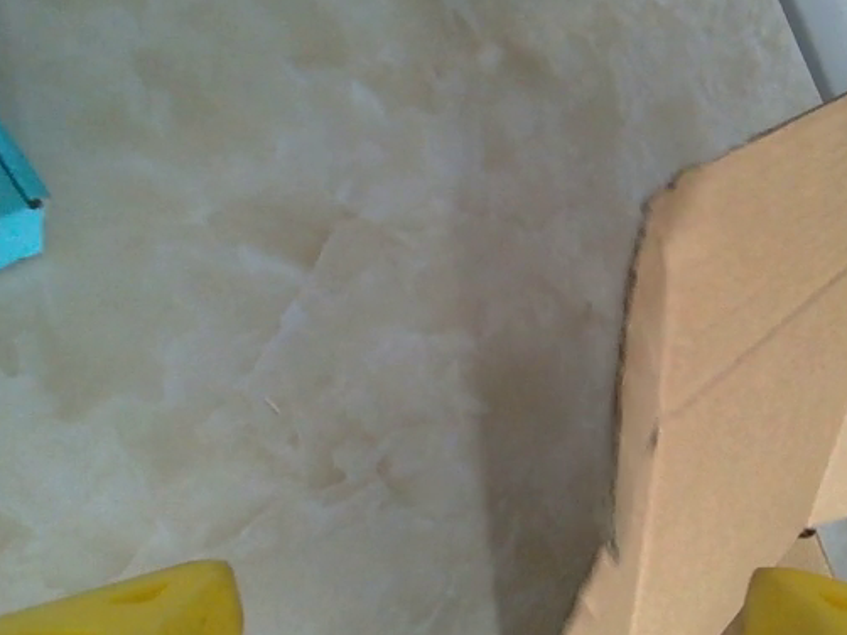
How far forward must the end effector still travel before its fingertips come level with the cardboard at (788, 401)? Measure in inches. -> That'd be 3.5 in.
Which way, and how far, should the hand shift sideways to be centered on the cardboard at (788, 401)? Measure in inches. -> For the cardboard at (788, 401): 3.2 in to the right.
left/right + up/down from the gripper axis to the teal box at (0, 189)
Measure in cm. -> In gripper coordinates, pointing the fingers straight at the teal box at (0, 189) calls for a shift of 11.9 cm to the left and 3.8 cm up.
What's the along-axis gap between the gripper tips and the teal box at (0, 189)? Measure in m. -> It's 0.090 m.
